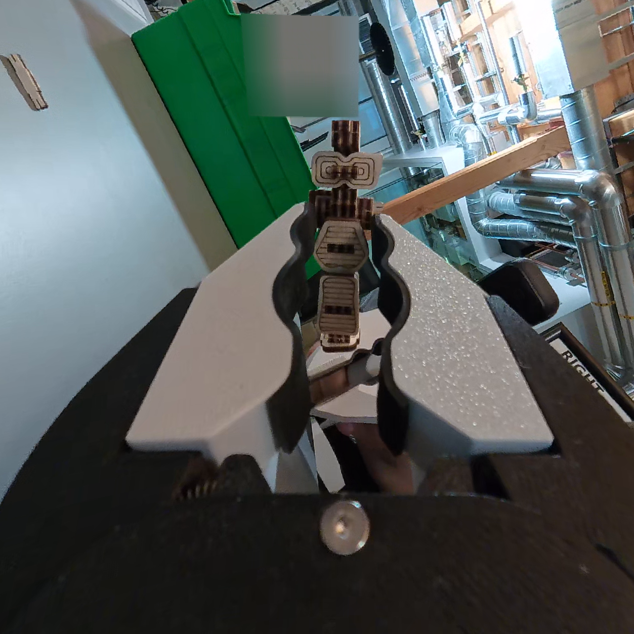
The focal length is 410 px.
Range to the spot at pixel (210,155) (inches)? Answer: approx. 15.4 in
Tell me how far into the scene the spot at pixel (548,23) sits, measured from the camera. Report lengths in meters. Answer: approx. 2.054 m
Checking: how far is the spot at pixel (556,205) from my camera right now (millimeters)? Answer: approx. 2643 mm
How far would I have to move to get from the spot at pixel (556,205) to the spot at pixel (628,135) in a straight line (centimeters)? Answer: approx. 60.0 cm
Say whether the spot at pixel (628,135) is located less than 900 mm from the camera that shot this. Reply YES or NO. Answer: NO
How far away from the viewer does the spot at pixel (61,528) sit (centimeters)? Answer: approx. 6.2 cm
